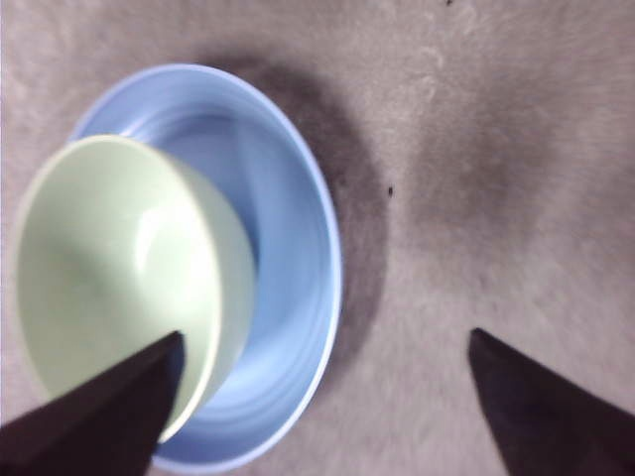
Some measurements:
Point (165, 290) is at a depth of 0.252 m.
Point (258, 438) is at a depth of 0.206 m.
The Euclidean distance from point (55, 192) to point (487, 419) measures 0.218 m.
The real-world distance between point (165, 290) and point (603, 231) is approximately 0.213 m.
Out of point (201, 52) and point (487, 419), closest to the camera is point (487, 419).
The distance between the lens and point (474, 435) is 0.183 m.
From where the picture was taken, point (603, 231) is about 0.161 m away.
